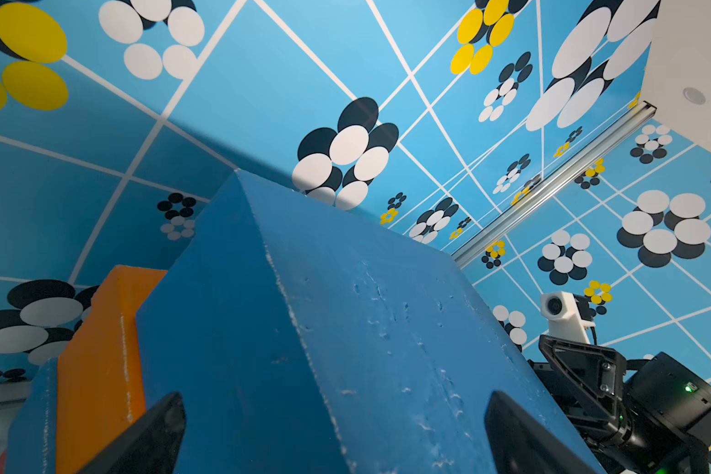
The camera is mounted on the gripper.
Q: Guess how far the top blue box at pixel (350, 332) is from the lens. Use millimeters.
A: about 128 mm
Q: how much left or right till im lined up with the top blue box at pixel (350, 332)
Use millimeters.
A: right 9 mm
